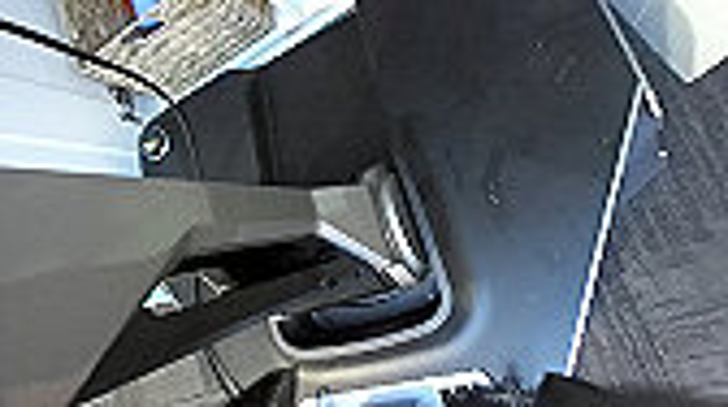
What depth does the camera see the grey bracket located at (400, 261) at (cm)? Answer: 33.6 cm.
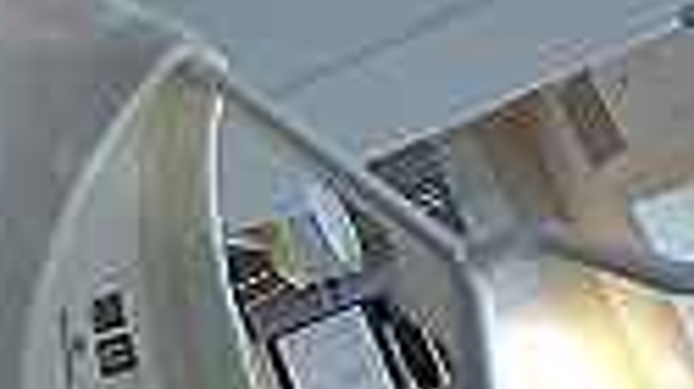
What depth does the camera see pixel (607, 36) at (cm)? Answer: 49.4 cm.
